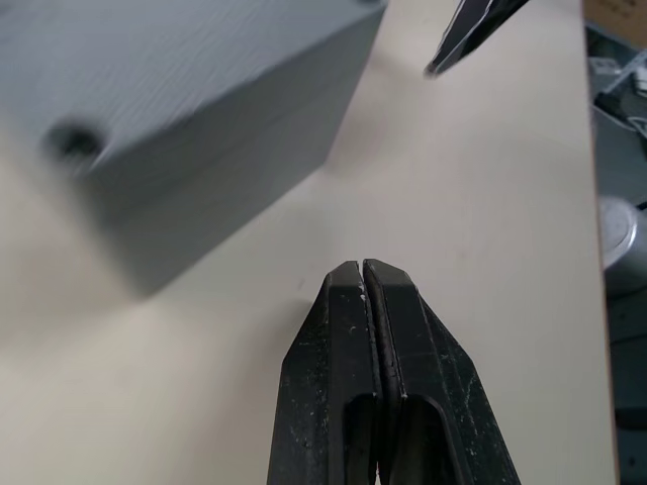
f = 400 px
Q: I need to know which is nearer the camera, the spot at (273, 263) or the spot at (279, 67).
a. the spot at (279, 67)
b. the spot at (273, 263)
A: a
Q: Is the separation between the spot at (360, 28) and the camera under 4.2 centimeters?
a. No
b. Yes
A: a
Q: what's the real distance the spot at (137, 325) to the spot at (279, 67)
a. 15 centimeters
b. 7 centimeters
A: b
